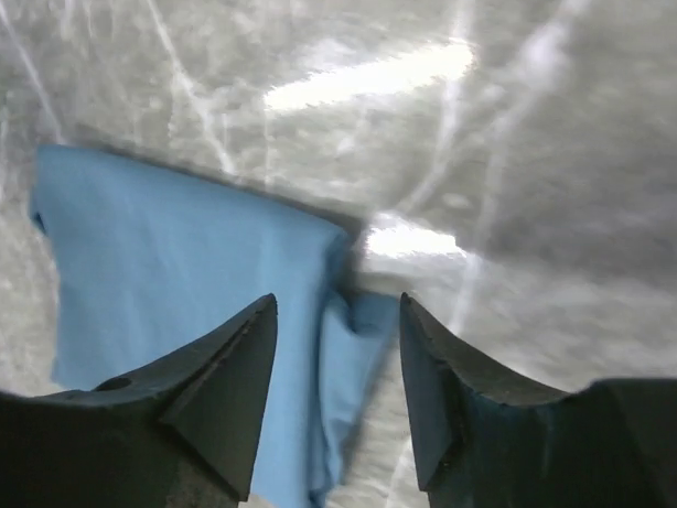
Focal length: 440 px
larger camera distance the point at [202, 150] or the point at [483, 131]: point at [202, 150]
closer to camera (the point at [223, 315] vs the point at [275, 227]): point at [275, 227]
the point at [108, 173] distance from lens (mm): 225
viewer distance to the point at [472, 66] (mm): 143
depth of the point at [579, 205] (mm): 143
3D dist the point at [108, 173] to the point at [202, 150] (mm): 54
distance from the point at [223, 315] to the point at [483, 131] (mm): 150
